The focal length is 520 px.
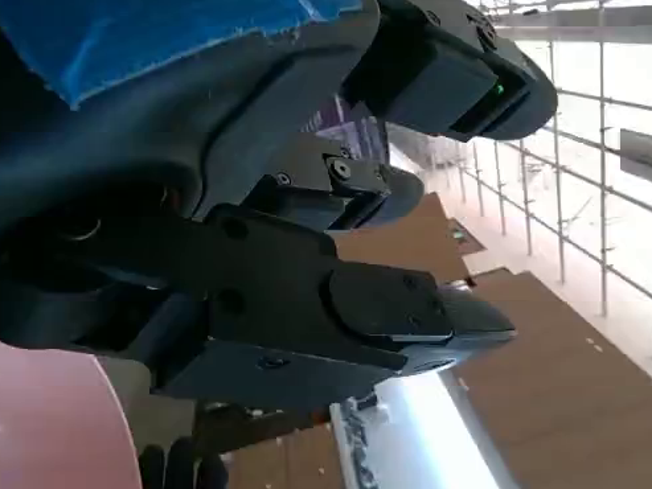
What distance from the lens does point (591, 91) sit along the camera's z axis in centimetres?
344.6

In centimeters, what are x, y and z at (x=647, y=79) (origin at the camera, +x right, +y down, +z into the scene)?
(189.5, -97.3, 295.1)

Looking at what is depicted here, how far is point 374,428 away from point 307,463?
1.916ft

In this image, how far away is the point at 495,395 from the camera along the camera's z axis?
8.820 ft

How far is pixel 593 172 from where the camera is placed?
3.550m

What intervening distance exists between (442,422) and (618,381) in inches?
39.43

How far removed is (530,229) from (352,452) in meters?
2.603

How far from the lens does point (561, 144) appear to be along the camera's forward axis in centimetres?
385.2

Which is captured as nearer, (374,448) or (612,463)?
(612,463)

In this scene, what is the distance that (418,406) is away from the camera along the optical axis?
3184 mm

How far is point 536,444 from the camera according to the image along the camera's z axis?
2336 millimetres

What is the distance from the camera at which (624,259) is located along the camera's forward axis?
3380 millimetres

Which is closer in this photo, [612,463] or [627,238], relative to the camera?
[612,463]

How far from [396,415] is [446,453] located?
0.446m

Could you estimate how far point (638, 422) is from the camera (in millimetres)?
2288

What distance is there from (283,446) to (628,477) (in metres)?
1.672

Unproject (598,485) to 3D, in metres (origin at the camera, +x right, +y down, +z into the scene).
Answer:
(1.139, 1.010, 2.050)

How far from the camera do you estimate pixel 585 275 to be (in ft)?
12.394

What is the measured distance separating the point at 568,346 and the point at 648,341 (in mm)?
616

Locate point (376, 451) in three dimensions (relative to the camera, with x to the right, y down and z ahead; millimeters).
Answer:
(287, 1178, 2893)
